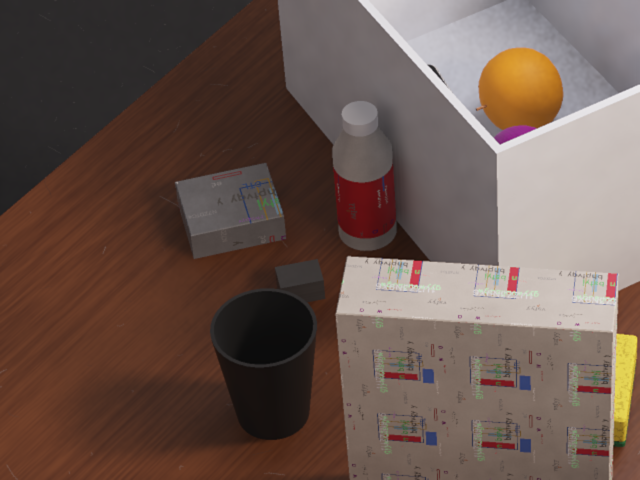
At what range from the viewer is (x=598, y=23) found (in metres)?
2.288

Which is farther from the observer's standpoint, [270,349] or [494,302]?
[270,349]

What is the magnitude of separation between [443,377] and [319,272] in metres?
0.333

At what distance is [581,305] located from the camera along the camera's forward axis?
178.8cm

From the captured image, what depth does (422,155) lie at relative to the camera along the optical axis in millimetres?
2093

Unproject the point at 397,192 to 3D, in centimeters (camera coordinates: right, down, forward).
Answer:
(6.7, -4.1, 218.3)

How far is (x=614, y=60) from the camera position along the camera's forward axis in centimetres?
228.9

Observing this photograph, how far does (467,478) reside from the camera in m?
1.908

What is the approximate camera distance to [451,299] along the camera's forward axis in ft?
5.905

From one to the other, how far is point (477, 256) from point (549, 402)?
0.862 feet

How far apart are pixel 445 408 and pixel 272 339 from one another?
241 millimetres

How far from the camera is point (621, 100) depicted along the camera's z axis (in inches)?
78.00

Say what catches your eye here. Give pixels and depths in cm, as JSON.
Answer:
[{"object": "bottle", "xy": [364, 180], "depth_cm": 212.9}, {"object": "block", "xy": [302, 280], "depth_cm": 213.7}]

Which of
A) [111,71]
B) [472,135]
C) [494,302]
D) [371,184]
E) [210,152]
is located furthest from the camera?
[111,71]

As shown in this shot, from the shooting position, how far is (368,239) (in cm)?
217.9

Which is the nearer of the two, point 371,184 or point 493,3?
point 371,184

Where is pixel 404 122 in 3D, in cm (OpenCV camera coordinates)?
(7.1, -9.8, 210.1)

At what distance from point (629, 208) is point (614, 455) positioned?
209mm
